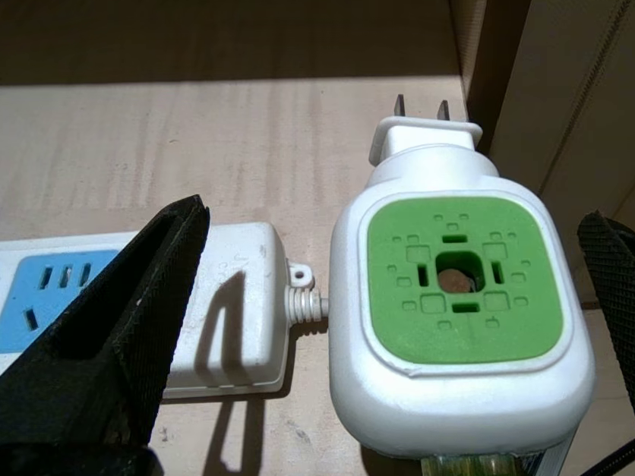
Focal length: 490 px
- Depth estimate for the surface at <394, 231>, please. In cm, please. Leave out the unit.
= 10.9
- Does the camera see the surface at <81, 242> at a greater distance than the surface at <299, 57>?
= No.
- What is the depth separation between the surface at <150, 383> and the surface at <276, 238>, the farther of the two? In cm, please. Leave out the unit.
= 10.6
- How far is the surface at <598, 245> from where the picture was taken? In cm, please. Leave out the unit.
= 10.4
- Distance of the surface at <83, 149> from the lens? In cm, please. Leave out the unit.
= 25.3
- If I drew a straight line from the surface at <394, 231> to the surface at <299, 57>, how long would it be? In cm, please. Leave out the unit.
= 20.5
